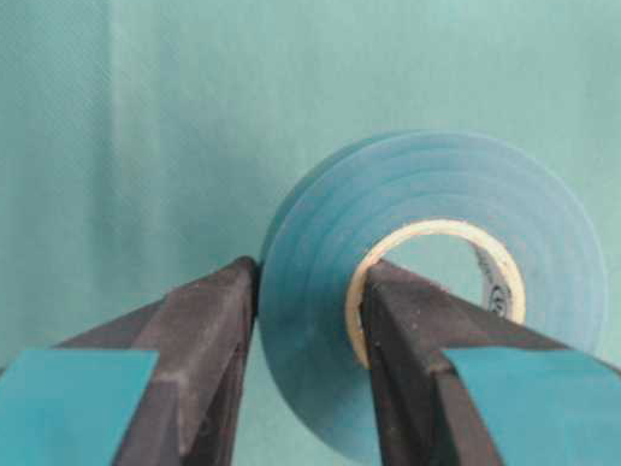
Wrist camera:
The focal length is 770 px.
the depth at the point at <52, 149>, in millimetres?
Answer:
It's about 216 millimetres away.
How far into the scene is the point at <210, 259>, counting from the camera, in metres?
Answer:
That's 0.227 metres.
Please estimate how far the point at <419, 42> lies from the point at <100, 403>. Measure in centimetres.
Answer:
18.8 centimetres or so.
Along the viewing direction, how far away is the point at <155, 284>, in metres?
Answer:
About 0.224 metres.
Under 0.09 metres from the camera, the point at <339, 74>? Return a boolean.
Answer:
False
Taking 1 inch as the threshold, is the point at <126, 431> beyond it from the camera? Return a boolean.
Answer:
True
